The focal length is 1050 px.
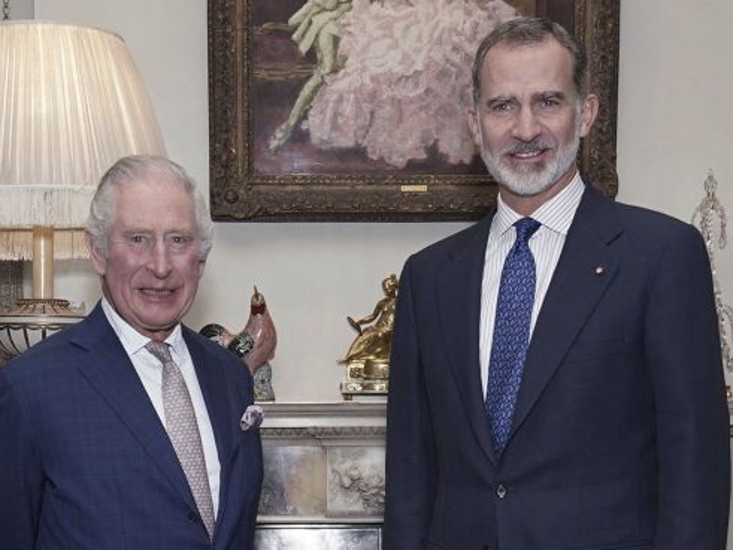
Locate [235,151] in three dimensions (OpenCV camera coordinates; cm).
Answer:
(-44, -41, 349)

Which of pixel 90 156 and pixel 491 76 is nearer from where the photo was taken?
pixel 491 76

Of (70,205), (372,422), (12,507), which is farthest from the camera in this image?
(372,422)

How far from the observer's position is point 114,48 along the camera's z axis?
102 inches

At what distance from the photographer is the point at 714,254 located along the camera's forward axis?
3.62 meters

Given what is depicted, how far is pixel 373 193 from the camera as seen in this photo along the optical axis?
11.5 ft

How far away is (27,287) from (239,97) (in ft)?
3.67

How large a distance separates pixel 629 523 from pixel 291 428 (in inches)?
65.6

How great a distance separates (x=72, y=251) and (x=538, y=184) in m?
1.40

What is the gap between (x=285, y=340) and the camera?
142 inches

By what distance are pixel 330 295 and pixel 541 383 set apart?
186 cm

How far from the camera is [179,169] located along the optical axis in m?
1.83

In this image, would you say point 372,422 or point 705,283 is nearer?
point 705,283

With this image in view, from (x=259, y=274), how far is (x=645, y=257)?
1955mm

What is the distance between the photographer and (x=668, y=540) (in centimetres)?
179

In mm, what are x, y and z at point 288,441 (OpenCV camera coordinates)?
(-254, 545, 3435)

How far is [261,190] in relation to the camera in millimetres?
3498

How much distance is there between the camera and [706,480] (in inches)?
70.7

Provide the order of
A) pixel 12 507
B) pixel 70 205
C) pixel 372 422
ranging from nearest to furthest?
pixel 12 507, pixel 70 205, pixel 372 422

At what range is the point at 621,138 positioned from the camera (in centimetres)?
364

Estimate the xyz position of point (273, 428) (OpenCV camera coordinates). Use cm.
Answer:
(-29, 49, 333)

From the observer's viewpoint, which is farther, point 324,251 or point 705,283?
point 324,251

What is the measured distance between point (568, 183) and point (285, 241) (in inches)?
69.4
